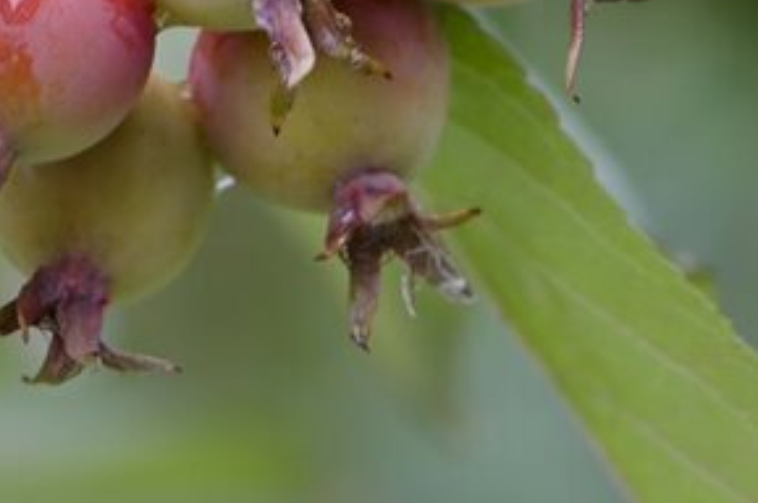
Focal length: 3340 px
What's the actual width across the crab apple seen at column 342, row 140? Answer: Approx. 1.3 centimetres
